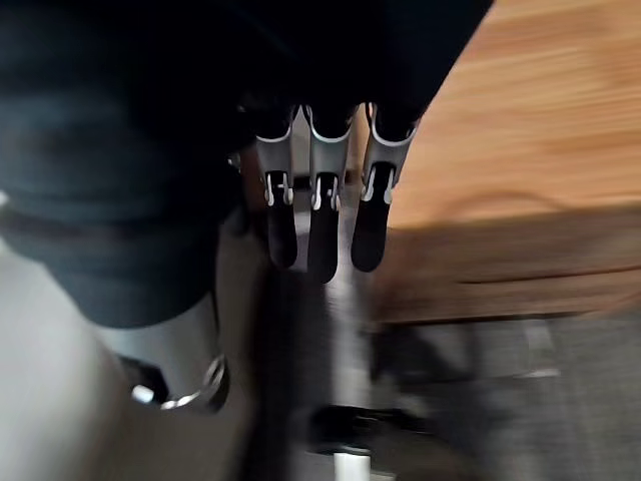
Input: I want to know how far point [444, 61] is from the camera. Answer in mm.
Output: 92 mm
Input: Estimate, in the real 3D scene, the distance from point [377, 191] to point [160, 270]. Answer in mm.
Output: 107 mm
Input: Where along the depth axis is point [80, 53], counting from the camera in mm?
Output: 81 mm
